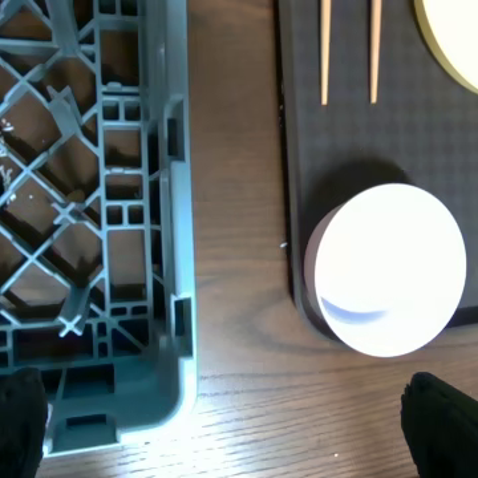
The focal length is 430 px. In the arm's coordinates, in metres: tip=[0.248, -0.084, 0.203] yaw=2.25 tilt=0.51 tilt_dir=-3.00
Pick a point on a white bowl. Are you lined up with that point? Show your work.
White bowl: pixel (384, 271)
Spot straight below the gripper: (141, 281)
Gap right in the picture ≈ 0.189 m
Gap up in the picture ≈ 0.004 m
Picture right, in the arm's axes = (cos(yaw), sin(yaw)) = (cos(2.25), sin(2.25)) = (-0.628, 0.778)
Picture up, in the arm's axes = (-sin(yaw), cos(yaw)) = (-0.778, -0.628)
Move = gap right * picture right + gap up * picture up = 0.189 * (-0.628, 0.778) + 0.004 * (-0.778, -0.628) = (-0.122, 0.145) m
Goal = tip + move = (0.248, -0.084) + (-0.122, 0.145) = (0.126, 0.061) m
Distance to move = sqrt((-0.122)^2 + 0.145^2) = 0.189 m
Lined up (within 0.02 m)? 0.189 >= 0.02, so no
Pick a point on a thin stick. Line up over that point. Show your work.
Thin stick: pixel (324, 72)
Spot straight below the gripper: (141, 281)
Gap right in the picture ≈ 0.133 m
Gap up in the picture ≈ 0.155 m
Picture right, in the arm's axes = (cos(yaw), sin(yaw)) = (cos(2.25), sin(2.25)) = (-0.628, 0.778)
Picture up, in the arm's axes = (-sin(yaw), cos(yaw)) = (-0.778, -0.628)
Move = gap right * picture right + gap up * picture up = 0.133 * (-0.628, 0.778) + 0.155 * (-0.778, -0.628) = (-0.204, 0.006) m
Goal = tip + move = (0.248, -0.084) + (-0.204, 0.006) = (0.044, -0.078) m
Distance to move = sqrt((-0.204)^2 + 0.006^2) = 0.204 m
Lined up already (within 0.02 m)? 0.204 >= 0.02, so no
